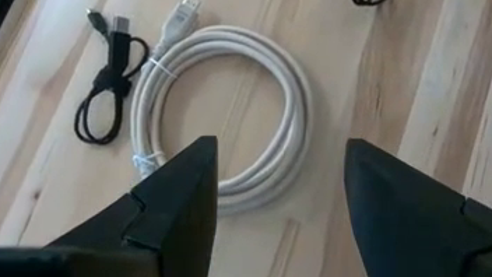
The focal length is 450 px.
Question: How far forward is the white coil located at 225,118, measured from the fingertips along where the gripper points?
(A) 22 cm (B) 3 cm (C) 11 cm (D) 5 cm
Answer: A

Question: Is the white coil located at 225,118 left or right of the gripper, and by how much?
(A) 2 cm to the right (B) 2 cm to the left
Answer: B

